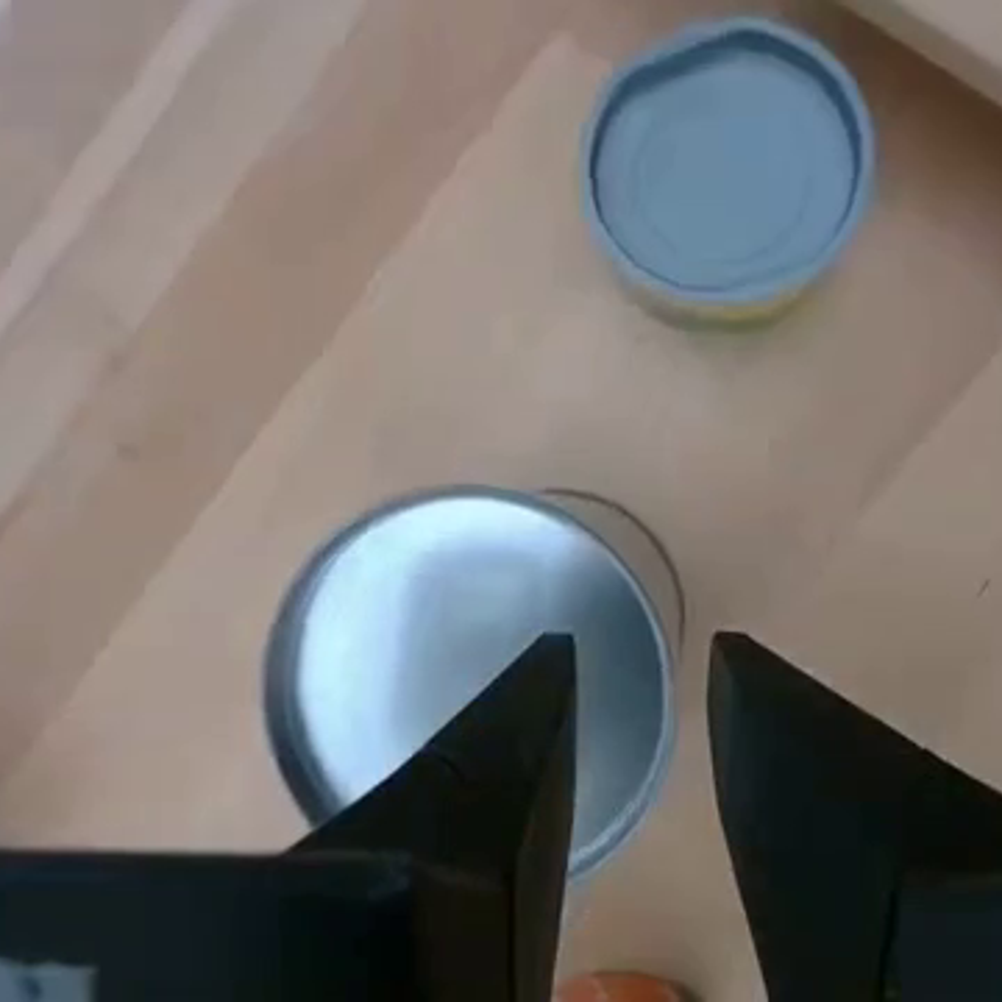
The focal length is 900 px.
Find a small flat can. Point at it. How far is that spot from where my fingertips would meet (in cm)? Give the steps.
Where the fingertips would meet: at (637, 668), depth ≈ 11.0 cm
Small flat can: at (727, 162), depth ≈ 20.7 cm
Ahead = object depth - fingertip depth = 20.7 - 11.0 = 9.7 cm
Right of the fingertips ≈ 3.0 cm
Down from the fingertips ≈ -9.9 cm
Straight-line distance = sqrt(ahead^2 + right^2 + down^2) = sqrt(9.7^2 + 3.0^2 + (-9.9)^2) = 14.2 cm
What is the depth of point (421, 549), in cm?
14.5
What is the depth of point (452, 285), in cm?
24.0
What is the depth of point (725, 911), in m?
0.23
